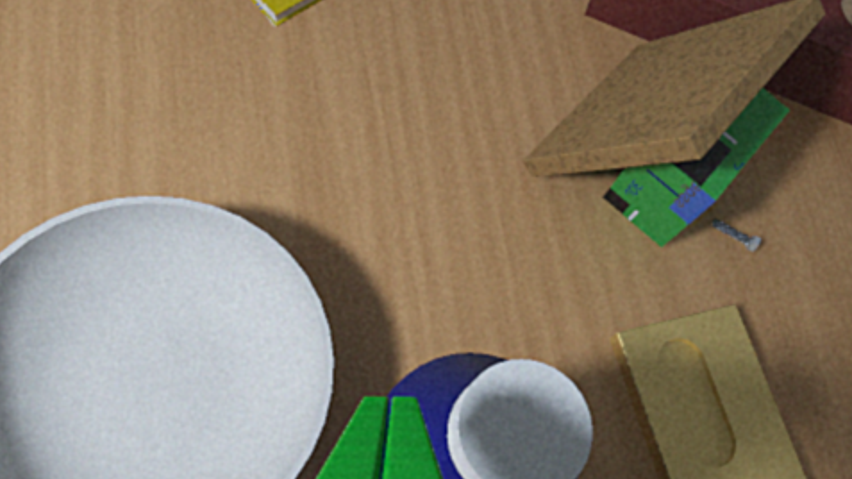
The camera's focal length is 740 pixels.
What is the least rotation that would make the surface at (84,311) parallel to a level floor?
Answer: ~32°
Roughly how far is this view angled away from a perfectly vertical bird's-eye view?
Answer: ~25°
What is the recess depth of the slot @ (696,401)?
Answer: ~0.4 centimetres
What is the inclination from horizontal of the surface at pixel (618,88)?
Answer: ~59°
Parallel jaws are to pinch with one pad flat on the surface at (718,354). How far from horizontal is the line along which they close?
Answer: ~90°
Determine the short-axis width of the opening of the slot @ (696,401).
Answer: ~2.5 centimetres
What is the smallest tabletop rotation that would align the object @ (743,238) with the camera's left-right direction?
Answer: ~27°
